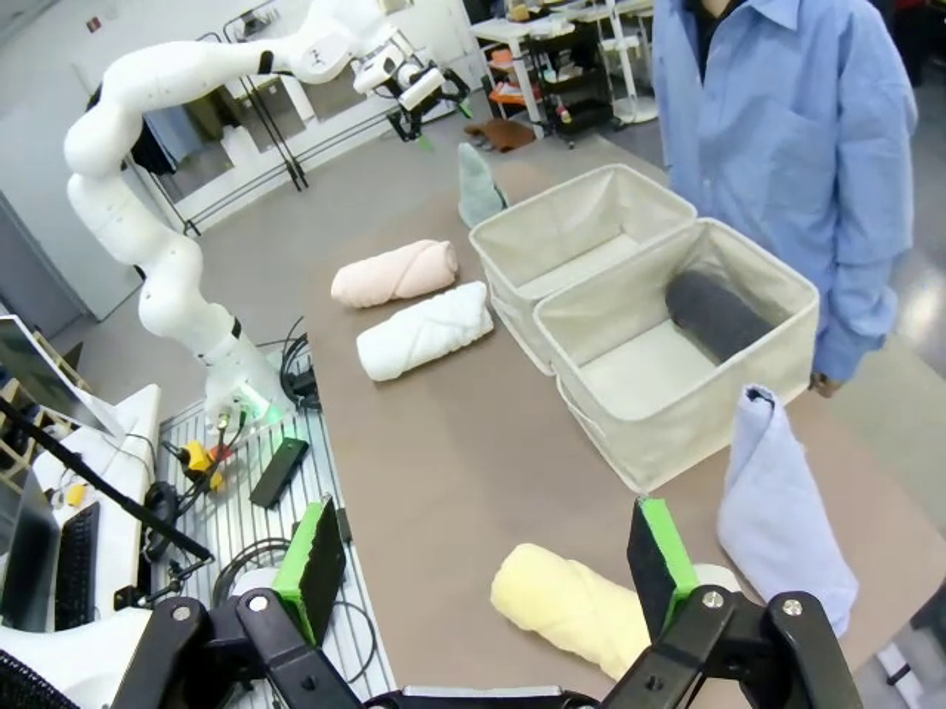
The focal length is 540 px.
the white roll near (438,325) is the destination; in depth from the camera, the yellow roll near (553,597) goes farther
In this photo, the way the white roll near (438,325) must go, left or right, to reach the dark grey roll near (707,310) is right.
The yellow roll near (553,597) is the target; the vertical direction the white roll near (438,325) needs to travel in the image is down.
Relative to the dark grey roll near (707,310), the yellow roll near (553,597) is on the left in the image.
